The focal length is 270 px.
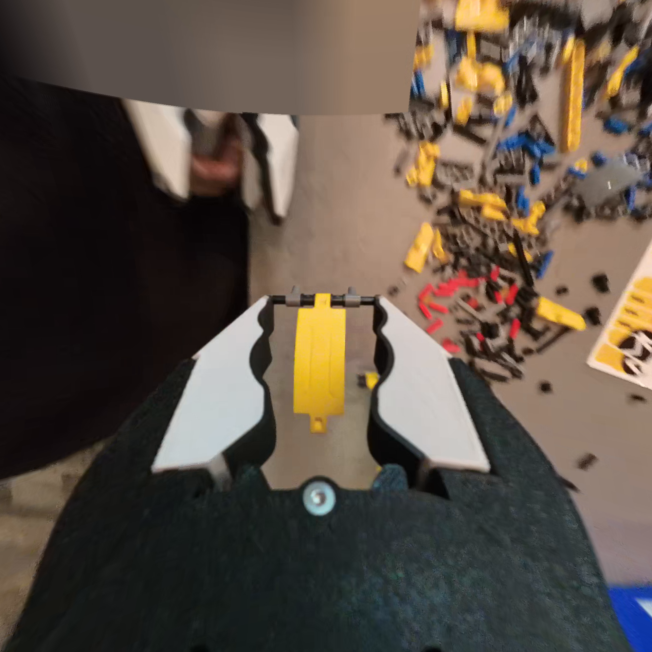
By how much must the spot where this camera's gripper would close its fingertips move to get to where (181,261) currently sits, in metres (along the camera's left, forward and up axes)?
(0.142, 0.116, 0.049)

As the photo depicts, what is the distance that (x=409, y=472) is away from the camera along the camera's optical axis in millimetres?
67

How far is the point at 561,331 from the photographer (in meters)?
0.234

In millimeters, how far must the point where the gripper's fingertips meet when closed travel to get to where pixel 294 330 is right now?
115

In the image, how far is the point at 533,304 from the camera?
235mm

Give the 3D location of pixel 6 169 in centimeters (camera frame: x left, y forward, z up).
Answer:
(17.8, 15.2, 8.7)

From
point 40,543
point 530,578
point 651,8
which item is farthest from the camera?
point 40,543

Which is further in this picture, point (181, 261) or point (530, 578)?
point (181, 261)

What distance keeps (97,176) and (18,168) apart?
47mm

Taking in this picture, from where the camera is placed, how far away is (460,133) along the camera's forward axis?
0.225 metres

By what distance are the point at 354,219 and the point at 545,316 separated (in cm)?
18.1

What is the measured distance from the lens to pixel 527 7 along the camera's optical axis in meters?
0.200

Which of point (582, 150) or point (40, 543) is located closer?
point (582, 150)

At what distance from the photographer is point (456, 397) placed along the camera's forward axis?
0.258 feet

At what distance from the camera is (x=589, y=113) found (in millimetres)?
213

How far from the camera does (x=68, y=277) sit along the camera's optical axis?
189 mm

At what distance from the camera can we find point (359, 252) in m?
0.247

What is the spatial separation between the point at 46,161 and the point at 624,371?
45.7cm

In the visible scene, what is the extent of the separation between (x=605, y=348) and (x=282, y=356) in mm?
284

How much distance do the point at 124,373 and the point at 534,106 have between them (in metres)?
0.413

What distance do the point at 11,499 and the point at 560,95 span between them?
2.166 meters

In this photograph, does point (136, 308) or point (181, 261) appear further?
point (181, 261)

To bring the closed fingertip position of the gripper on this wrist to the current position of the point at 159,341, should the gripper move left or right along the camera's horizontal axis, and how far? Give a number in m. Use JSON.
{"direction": "left", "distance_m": 0.165}

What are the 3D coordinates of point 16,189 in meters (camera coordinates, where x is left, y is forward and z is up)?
(0.177, 0.157, 0.078)

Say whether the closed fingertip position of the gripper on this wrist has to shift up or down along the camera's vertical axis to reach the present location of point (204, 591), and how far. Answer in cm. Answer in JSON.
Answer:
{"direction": "down", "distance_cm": 5.4}

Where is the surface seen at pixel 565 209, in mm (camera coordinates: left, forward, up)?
(-196, 224, 95)

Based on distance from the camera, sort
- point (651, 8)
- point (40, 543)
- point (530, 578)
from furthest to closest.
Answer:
point (40, 543) → point (651, 8) → point (530, 578)
